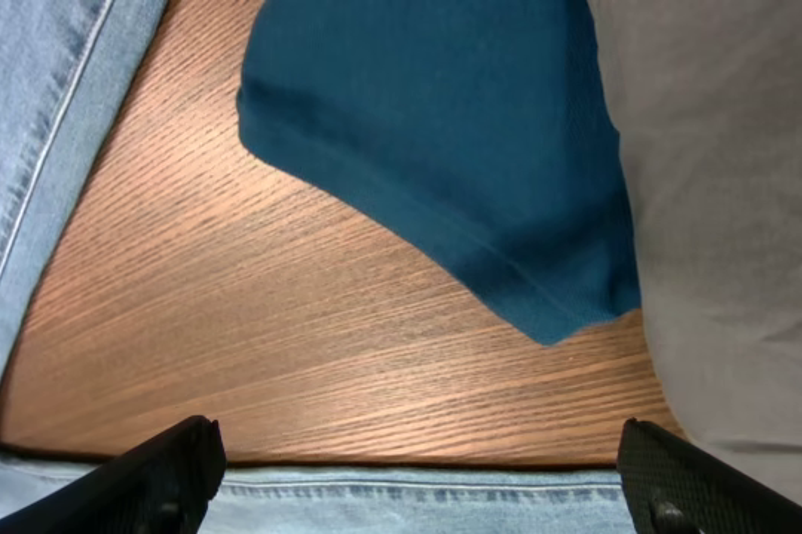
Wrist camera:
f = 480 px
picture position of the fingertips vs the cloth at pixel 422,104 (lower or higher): Lower
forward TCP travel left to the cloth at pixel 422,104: 0.105 m
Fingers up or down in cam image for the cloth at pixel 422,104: Up
